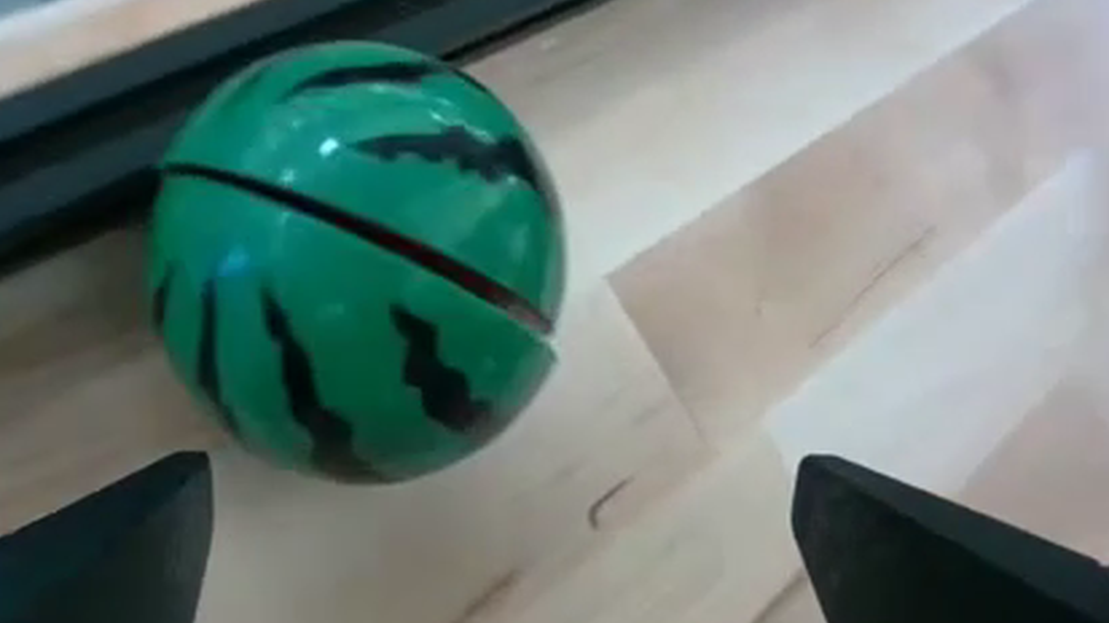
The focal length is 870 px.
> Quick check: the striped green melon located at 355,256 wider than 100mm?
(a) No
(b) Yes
a
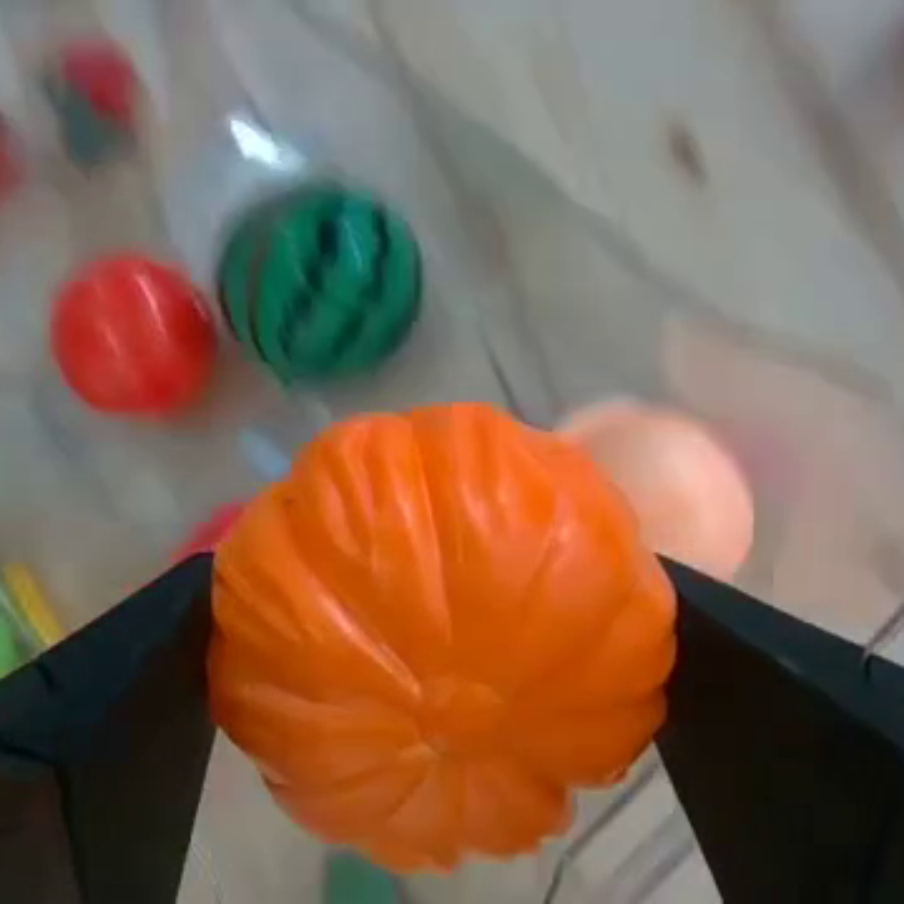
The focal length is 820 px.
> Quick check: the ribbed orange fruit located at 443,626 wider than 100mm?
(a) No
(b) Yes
a
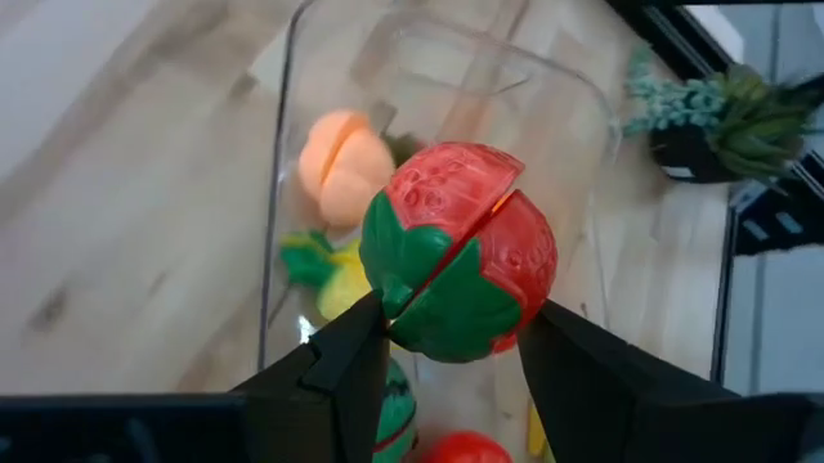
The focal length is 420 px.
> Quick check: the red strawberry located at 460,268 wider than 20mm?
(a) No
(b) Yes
b
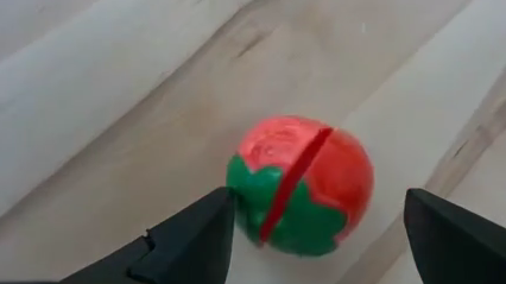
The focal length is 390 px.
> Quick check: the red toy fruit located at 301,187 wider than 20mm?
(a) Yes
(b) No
a
